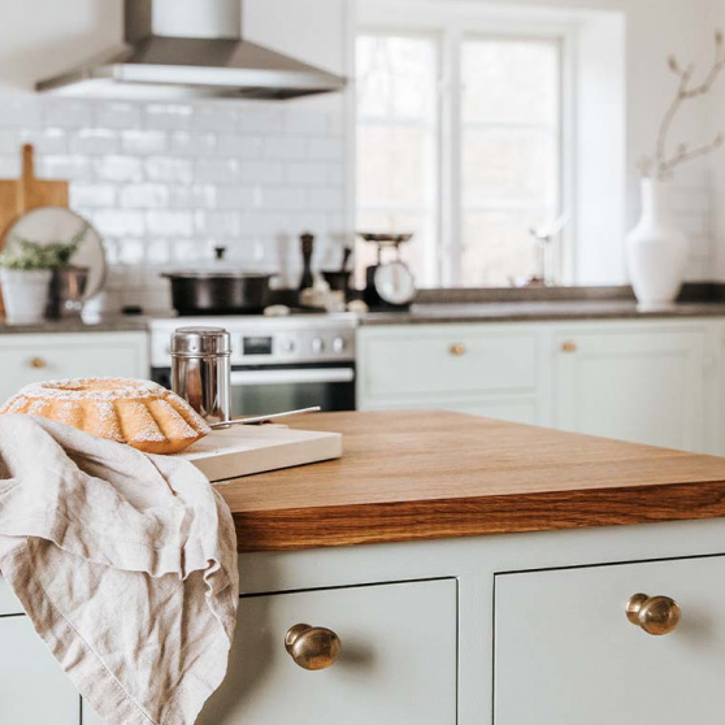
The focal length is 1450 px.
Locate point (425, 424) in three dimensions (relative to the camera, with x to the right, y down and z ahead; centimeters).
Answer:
(9, 9, 211)

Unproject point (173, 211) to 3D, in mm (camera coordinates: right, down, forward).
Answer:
(-692, -553, 5254)

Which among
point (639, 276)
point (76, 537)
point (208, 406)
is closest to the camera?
point (76, 537)

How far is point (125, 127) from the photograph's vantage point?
16.9 ft

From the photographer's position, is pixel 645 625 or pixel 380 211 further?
pixel 380 211

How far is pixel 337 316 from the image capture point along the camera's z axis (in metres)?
4.81

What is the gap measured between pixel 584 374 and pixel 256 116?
60.4 inches

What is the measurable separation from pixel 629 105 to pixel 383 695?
4832 millimetres

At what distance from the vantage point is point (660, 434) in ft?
17.5

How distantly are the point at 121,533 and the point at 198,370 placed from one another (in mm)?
538

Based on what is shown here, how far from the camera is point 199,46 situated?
16.0 ft

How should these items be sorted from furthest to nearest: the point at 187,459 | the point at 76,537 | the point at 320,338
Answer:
the point at 320,338 > the point at 187,459 > the point at 76,537

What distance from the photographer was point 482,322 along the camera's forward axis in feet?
16.3

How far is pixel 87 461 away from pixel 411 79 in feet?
15.6

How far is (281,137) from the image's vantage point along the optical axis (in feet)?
17.7

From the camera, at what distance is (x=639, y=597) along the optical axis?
5.12ft

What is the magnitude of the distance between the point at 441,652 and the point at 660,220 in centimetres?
451

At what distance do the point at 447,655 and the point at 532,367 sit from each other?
365 centimetres

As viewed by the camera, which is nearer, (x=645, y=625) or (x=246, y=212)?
(x=645, y=625)

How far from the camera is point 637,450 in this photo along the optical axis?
1840 millimetres

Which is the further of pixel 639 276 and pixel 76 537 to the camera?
pixel 639 276

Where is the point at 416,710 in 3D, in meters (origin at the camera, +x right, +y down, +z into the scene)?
(0.05, 0.34, 1.46)

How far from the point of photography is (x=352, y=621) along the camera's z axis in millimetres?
1434
